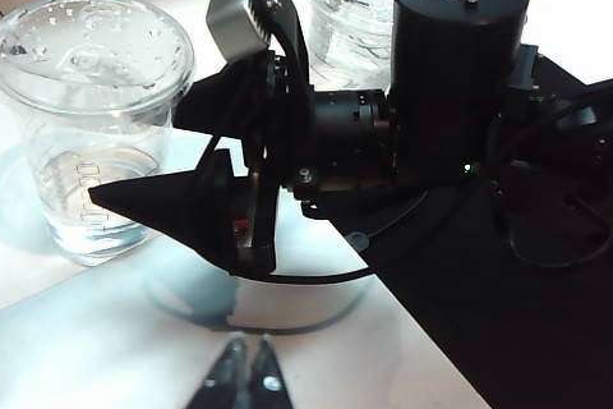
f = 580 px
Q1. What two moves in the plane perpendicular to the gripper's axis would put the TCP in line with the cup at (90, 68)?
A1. left by 9.7 centimeters, down by 3.2 centimeters

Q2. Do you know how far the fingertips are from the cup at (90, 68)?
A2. 21.8 centimeters

